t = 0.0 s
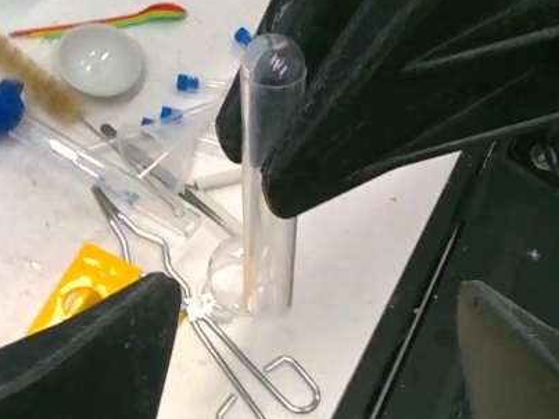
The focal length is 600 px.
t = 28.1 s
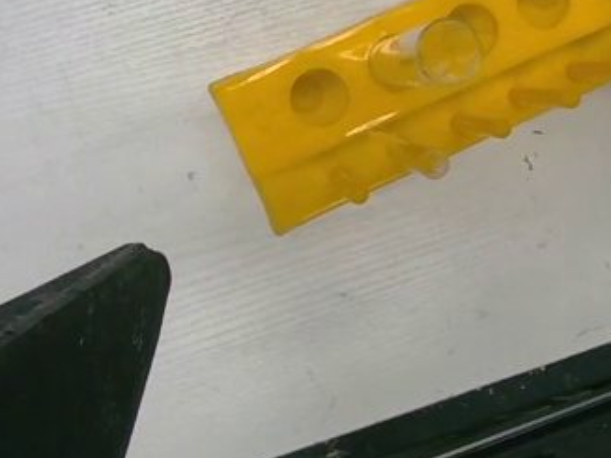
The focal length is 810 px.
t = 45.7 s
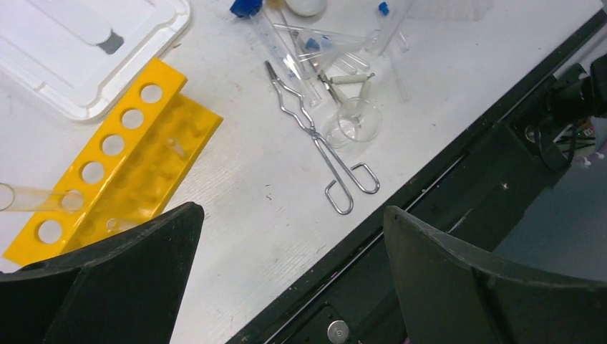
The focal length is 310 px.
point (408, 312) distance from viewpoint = 11.3 cm
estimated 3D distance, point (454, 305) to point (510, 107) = 55.9 cm
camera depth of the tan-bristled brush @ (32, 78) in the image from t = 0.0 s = 47.9 cm
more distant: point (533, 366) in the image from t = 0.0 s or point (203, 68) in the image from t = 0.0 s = point (203, 68) in the image from t = 0.0 s
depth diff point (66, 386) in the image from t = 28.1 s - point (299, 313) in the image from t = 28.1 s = -29.2 cm
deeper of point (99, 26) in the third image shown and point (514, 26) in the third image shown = point (514, 26) in the third image shown
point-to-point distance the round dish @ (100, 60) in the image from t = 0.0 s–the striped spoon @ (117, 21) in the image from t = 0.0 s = 5.1 cm
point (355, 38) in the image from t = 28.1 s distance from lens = 29.9 cm
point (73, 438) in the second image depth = 12.1 cm
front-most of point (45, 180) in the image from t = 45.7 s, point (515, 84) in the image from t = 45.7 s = point (45, 180) in the image from t = 45.7 s
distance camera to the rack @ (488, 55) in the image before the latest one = 30.3 cm
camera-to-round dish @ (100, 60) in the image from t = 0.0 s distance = 49.8 cm
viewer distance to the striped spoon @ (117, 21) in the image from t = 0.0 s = 52.8 cm
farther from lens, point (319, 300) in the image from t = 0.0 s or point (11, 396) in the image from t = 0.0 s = point (319, 300) in the image from t = 0.0 s
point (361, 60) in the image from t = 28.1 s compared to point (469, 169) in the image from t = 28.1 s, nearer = point (361, 60) in the image from t = 28.1 s
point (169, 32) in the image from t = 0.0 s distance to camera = 54.1 cm
